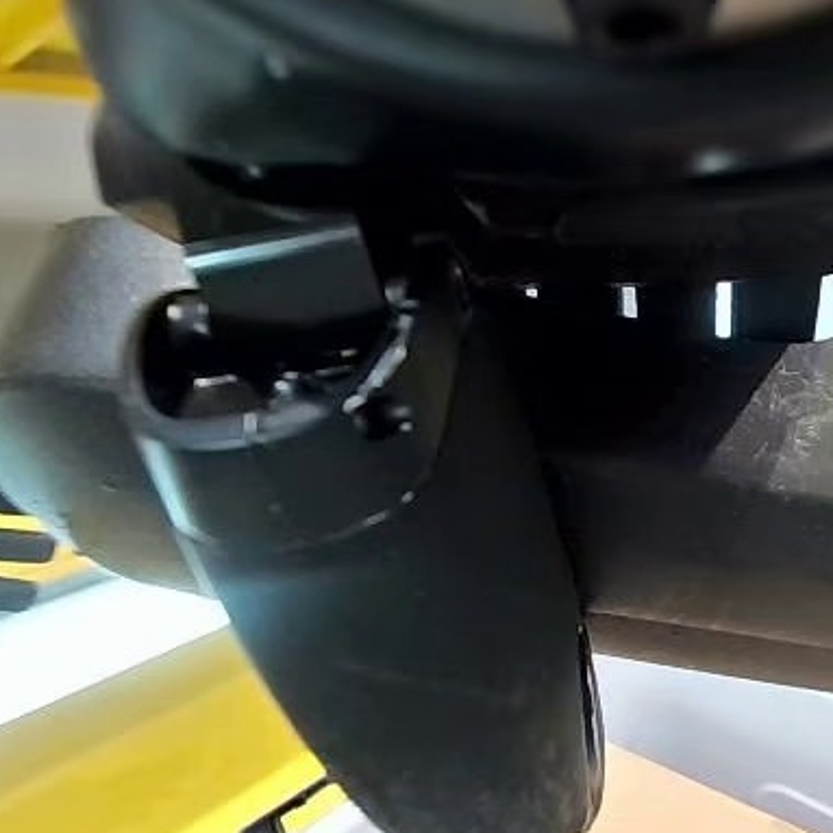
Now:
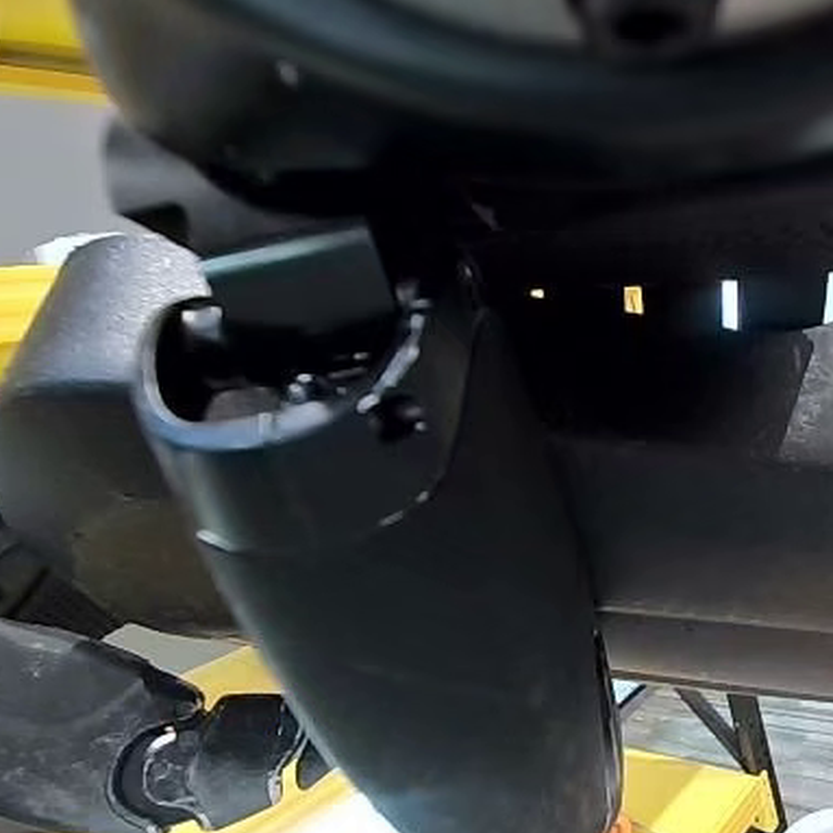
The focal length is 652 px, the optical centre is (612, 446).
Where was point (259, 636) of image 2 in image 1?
on the gripper
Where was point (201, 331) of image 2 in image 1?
on the gripper
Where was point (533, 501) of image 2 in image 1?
on the gripper
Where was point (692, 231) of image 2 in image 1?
on the gripper
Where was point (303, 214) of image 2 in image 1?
on the gripper
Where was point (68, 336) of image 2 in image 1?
moved
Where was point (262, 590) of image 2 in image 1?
on the gripper
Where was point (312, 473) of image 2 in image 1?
on the gripper
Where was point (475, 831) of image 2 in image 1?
on the gripper
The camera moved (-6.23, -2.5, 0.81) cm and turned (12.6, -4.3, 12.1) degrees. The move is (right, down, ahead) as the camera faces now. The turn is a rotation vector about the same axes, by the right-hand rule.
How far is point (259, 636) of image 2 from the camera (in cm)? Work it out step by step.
In image 1: it moves with the camera, so can't triangulate
Depth ≈ 6.5 cm
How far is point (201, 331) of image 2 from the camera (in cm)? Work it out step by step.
In image 1: it moves with the camera, so can't triangulate
Depth ≈ 6.0 cm
